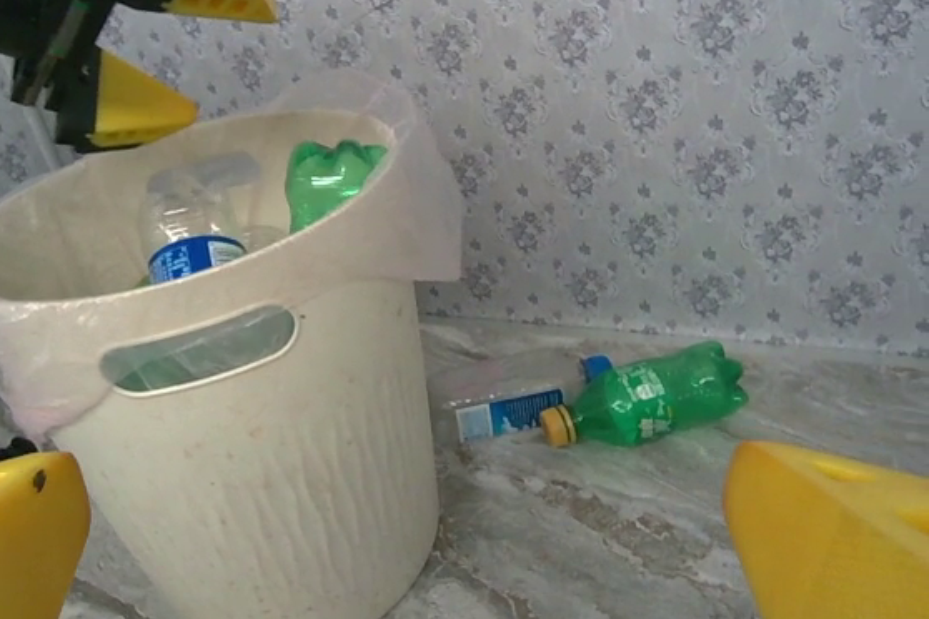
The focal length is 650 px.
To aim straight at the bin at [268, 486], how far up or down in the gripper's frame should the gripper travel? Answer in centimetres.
Moving 19.4cm down aligns it.
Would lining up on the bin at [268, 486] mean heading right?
no
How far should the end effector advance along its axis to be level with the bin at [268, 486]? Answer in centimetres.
Approximately 18.3cm.
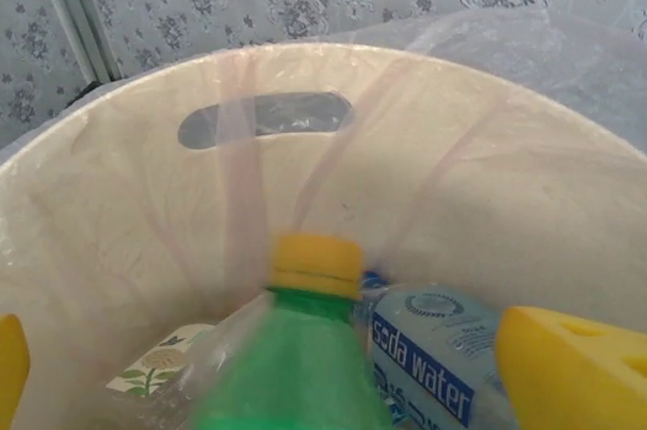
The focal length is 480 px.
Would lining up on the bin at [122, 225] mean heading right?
no
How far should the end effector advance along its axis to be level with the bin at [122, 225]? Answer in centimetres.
Approximately 13.2cm.
